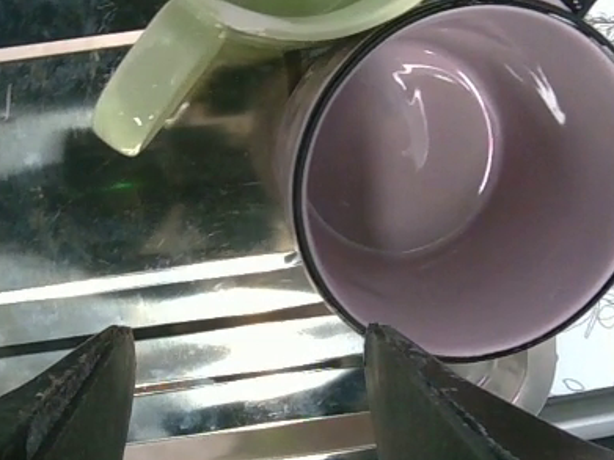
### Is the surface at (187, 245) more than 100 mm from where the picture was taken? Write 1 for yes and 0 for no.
1

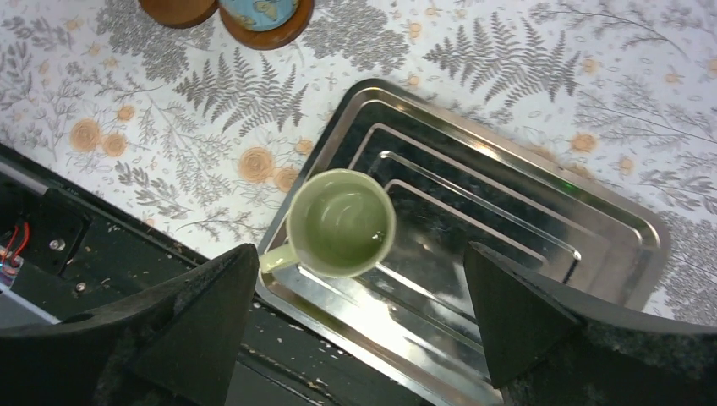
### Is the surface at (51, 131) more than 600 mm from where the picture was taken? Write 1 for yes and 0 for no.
0

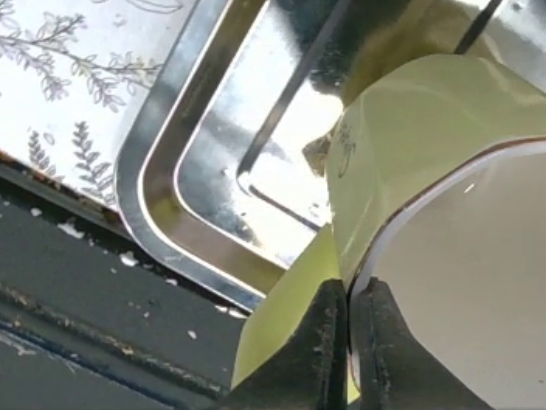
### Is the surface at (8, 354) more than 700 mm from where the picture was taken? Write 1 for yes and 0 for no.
0

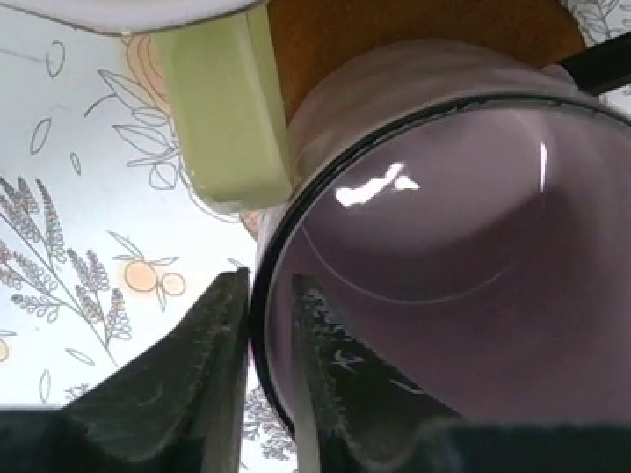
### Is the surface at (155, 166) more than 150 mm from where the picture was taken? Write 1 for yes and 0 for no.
1

